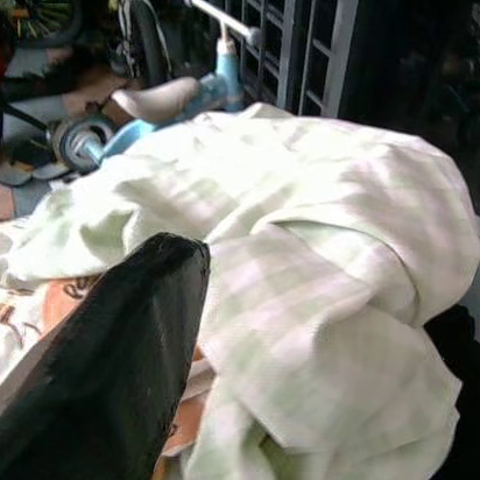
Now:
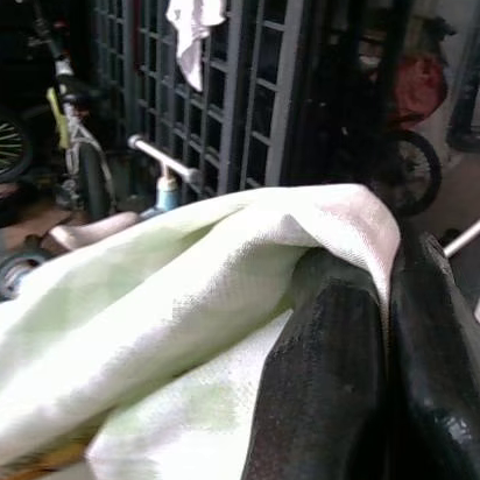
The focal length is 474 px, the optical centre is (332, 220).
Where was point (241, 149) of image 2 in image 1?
[308, 6]
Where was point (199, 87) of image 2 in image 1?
out of view
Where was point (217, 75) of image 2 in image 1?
out of view
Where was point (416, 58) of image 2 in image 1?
out of view
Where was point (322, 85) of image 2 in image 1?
out of view
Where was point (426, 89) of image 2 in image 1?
out of view
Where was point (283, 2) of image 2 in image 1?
out of view
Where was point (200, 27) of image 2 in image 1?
out of view
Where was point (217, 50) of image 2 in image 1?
out of view
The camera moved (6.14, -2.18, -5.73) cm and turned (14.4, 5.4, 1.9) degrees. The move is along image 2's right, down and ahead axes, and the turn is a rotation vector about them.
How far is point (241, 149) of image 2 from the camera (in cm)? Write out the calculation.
Same point in image 1: (308, 6)
Lens distortion: small
Without the rotation = (308, 6) rotated by (-14.4, -5.4, -1.9) degrees = (261, 138)
Shift in x = 261 - 241 = 20 px
Pixels from centre = 261 - 332 = -71 px
Depth = (focal length · move right - pixels from centre · move ahead) / shift = (474 · 6.14 - (-71) · (-5.73)) / 20 = (2910.36 - 406.83) / 20 = 2503.53 / 20 = 125.2 cm
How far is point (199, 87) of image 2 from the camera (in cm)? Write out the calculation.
Same point in image 1: out of view, so can't triangulate
Depth ≈ 137.3 cm
